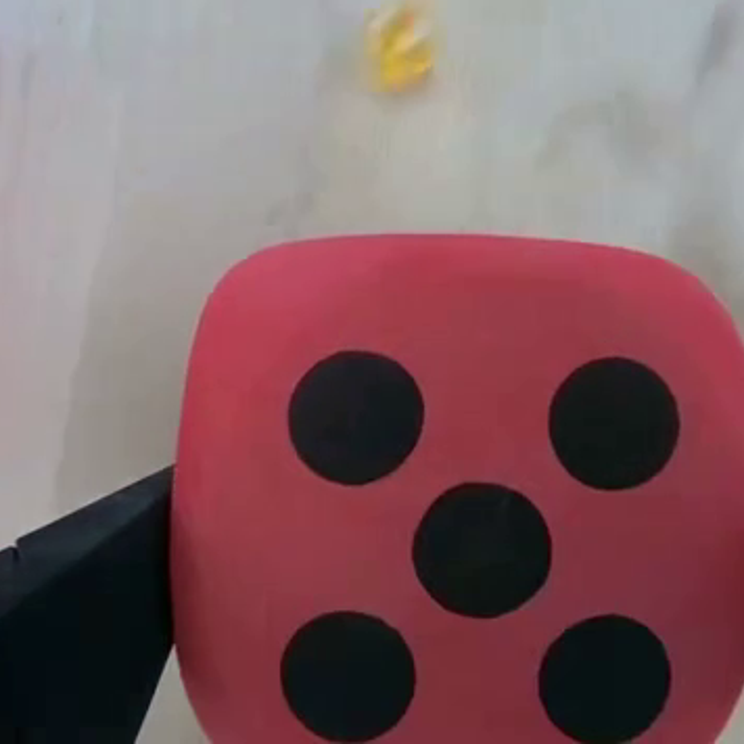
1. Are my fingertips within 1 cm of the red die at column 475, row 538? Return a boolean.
False
